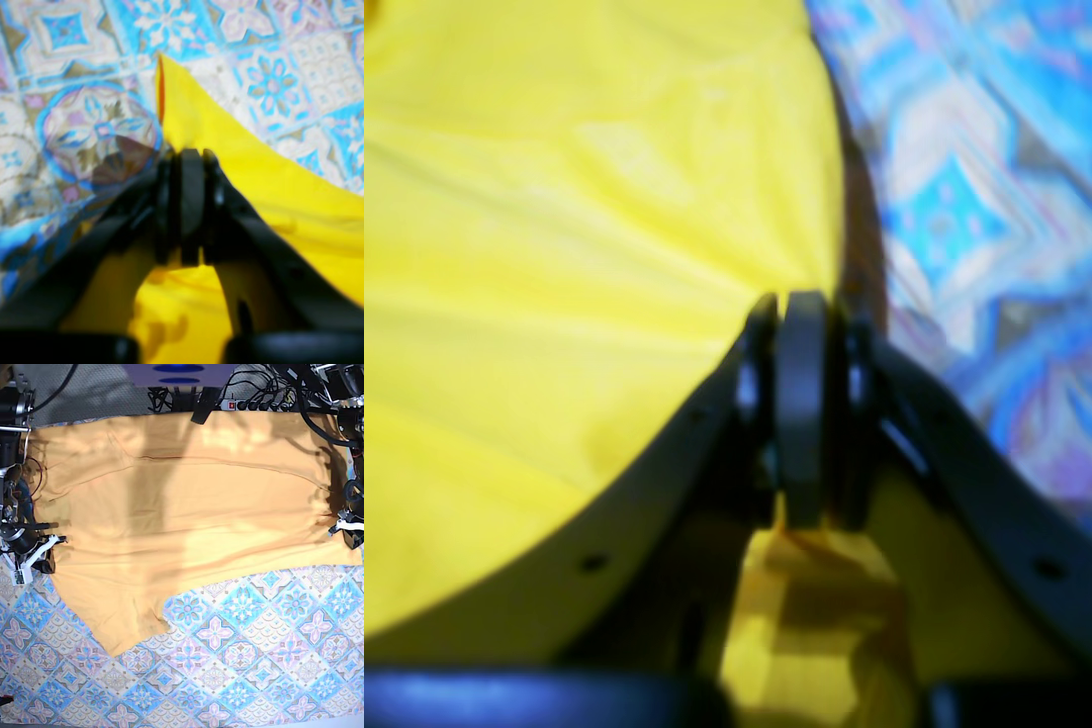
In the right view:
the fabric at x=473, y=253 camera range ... 17.4 cm
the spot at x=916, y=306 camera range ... 14.3 cm
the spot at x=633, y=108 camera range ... 17.5 cm
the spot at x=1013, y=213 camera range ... 14.3 cm
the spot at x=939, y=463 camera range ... 6.9 cm
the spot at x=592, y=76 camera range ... 18.2 cm
